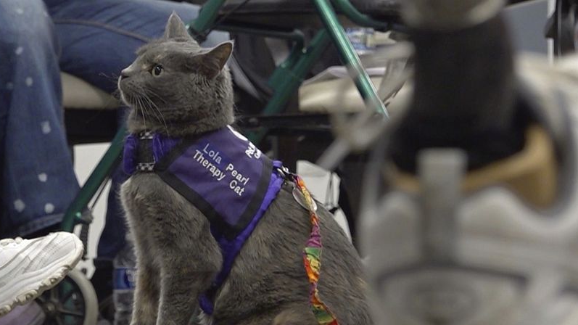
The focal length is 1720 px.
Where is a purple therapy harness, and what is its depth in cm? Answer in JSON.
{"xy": [213, 184], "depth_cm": 192.2}
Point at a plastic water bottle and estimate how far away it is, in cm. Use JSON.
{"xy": [123, 293], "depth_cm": 241.2}
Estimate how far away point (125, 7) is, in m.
2.472
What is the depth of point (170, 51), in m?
2.071
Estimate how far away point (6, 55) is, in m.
2.287
